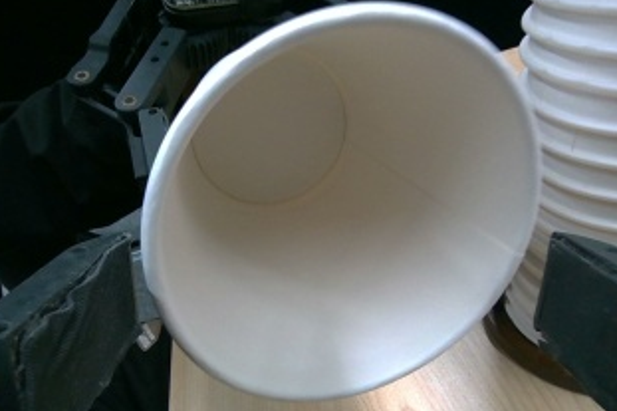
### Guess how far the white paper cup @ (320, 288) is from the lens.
Roughly 5.1 in.

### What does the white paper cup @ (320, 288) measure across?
Roughly 3.0 in.

